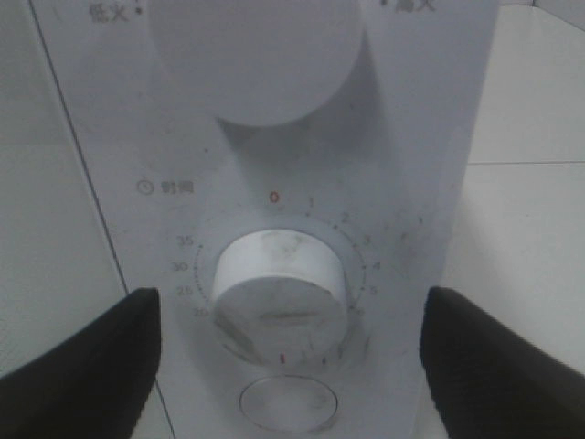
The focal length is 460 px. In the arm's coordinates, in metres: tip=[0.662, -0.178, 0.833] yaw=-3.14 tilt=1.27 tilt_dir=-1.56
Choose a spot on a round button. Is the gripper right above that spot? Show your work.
Round button: at (287, 401)
Where the gripper would land: (293, 320)
Offset right in the image ≈ -0.003 m
Offset up in the image ≈ 0.012 m, after correcting for the viewing angle (in raw pixels, the point is below the landing spot)
Image right, in the arm's axes = (cos(yaw), sin(yaw)) = (cos(-3.14), sin(-3.14)) = (-1.000, -0.002)
Image up, in the arm's axes = (-sin(yaw), cos(yaw)) = (0.002, -1.000)
Move = offset right × image right + offset up × image up = -0.003 × (-1.000, -0.002) + 0.012 × (0.002, -1.000) = (0.003, -0.012) m
New position = tip + move = (0.662, -0.178) + (0.003, -0.012) = (0.665, -0.190) m
Distance to move = √(0.003² + (-0.012)²) = 0.012 m
Lined up (within 0.02 m)? 0.012 < 0.02, so yes
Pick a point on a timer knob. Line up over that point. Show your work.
Timer knob: at (280, 278)
Where the gripper would land: (293, 320)
Offset right in the image ≈ -0.003 m
Offset up in the image ≈ 0.002 m
Image right, in the arm's axes = (cos(yaw), sin(yaw)) = (cos(-3.14), sin(-3.14)) = (-1.000, -0.002)
Image up, in the arm's axes = (-sin(yaw), cos(yaw)) = (0.002, -1.000)
Move = offset right × image right + offset up × image up = -0.003 × (-1.000, -0.002) + 0.002 × (0.002, -1.000) = (0.003, -0.002) m
New position = tip + move = (0.662, -0.178) + (0.003, -0.002) = (0.665, -0.180) m
Distance to move = √(0.003² + (-0.002)²) = 0.004 m
Lined up to begin with (within 0.02 m)? 0.004 < 0.02, so yes
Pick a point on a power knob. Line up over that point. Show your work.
Power knob: at (256, 54)
Where the gripper would land: (293, 320)
Offset right in the image ≈ -0.007 m
Offset up in the image ≈ 0.007 m
Image right, in the arm's axes = (cos(yaw), sin(yaw)) = (cos(-3.14), sin(-3.14)) = (-1.000, -0.002)
Image up, in the arm's axes = (-sin(yaw), cos(yaw)) = (0.002, -1.000)
Move = offset right × image right + offset up × image up = -0.007 × (-1.000, -0.002) + 0.007 × (0.002, -1.000) = (0.007, -0.007) m
New position = tip + move = (0.662, -0.178) + (0.007, -0.007) = (0.669, -0.185) m
Distance to move = √(0.007² + (-0.007)²) = 0.010 m
Lined up to begin with (within 0.02 m)? 0.010 < 0.02, so yes
